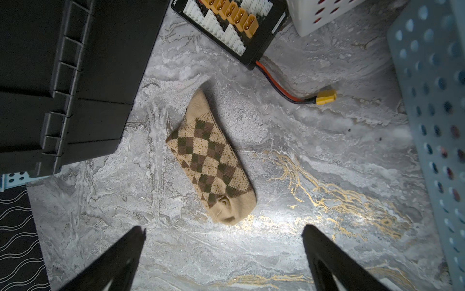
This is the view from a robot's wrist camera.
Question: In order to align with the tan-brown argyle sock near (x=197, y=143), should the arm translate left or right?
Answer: My answer: left.

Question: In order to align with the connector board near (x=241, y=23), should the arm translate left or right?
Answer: My answer: right.

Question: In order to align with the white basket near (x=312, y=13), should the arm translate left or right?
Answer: My answer: right.

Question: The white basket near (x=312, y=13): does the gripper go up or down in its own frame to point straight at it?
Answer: For pointing at the white basket near (x=312, y=13), the required vertical shift in gripper coordinates is up.

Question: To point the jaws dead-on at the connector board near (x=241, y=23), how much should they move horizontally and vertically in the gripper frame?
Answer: It's 1.6 cm right and 11.8 cm up in the gripper's frame.

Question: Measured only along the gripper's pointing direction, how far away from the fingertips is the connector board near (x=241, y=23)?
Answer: Approximately 15.9 cm.

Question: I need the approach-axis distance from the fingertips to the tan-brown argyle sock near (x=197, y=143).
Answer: That'd be 14.6 cm.

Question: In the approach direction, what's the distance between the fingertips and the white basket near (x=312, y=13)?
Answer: 10.6 cm.

